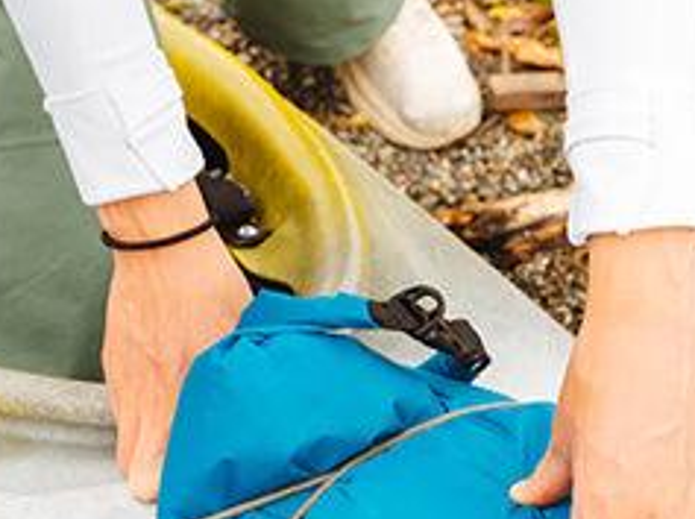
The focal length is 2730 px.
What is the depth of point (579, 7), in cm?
118.8
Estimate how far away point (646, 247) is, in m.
1.193
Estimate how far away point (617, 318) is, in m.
1.198
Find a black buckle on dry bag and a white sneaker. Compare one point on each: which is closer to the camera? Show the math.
Black buckle on dry bag: pixel (432, 326), depth ≈ 136.1 cm
White sneaker: pixel (414, 80), depth ≈ 206.1 cm
Comparison: 136.1 < 206.1
Closer: black buckle on dry bag
